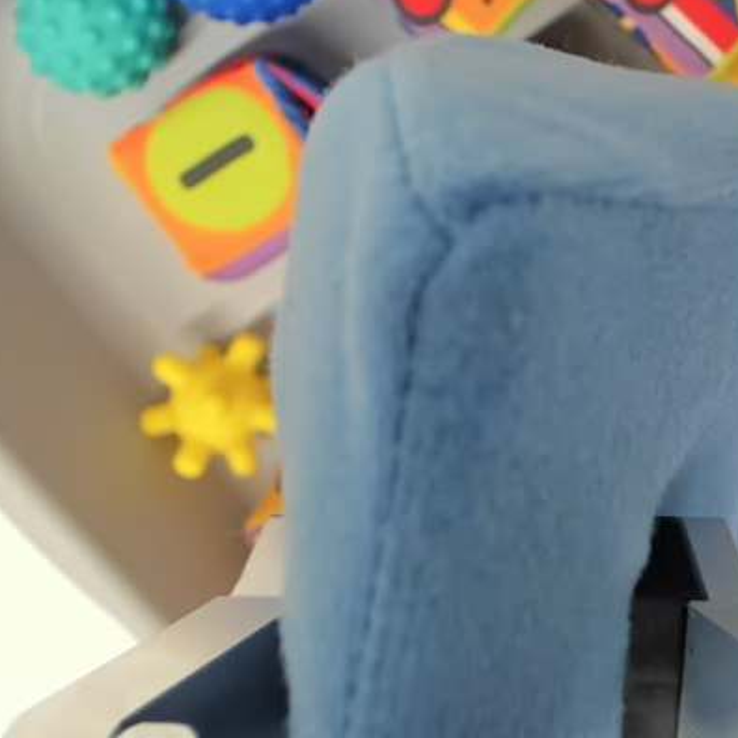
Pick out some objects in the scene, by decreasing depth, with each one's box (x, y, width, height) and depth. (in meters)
- yellow knobby toy: [140, 334, 136, 145]; 0.475 m
- colorful soft block: [110, 58, 212, 222]; 0.425 m

